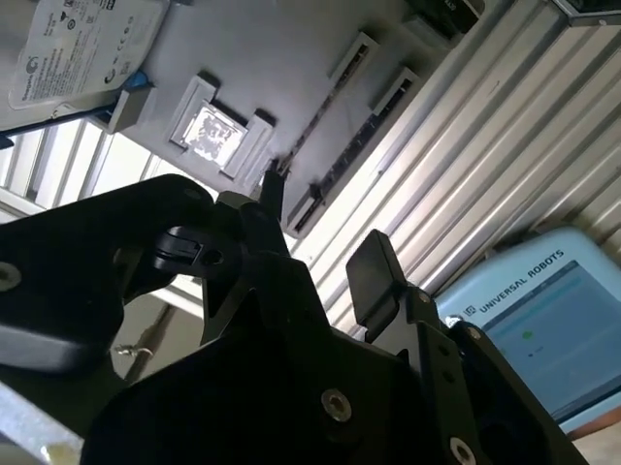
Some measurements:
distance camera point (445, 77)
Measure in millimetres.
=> 274mm
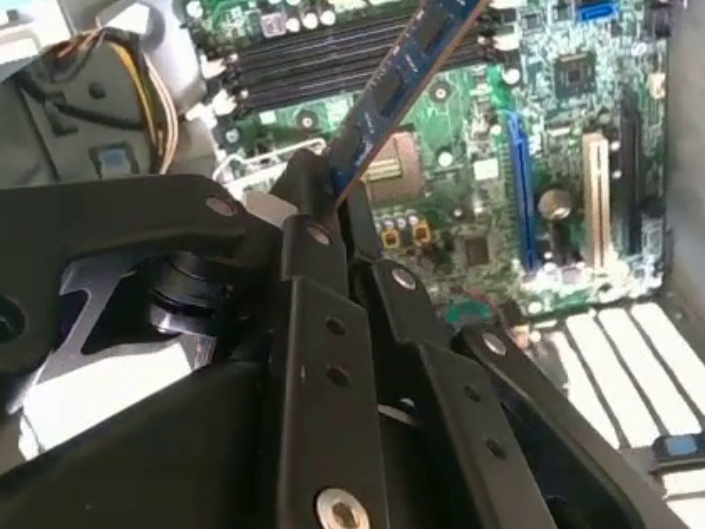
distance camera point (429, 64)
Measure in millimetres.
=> 134mm
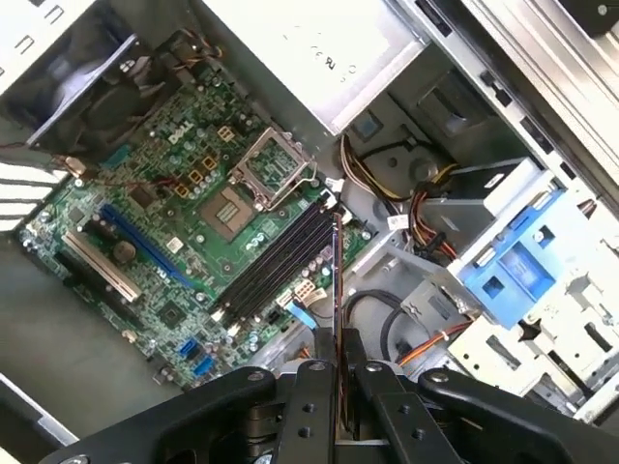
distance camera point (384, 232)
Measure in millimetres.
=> 387mm
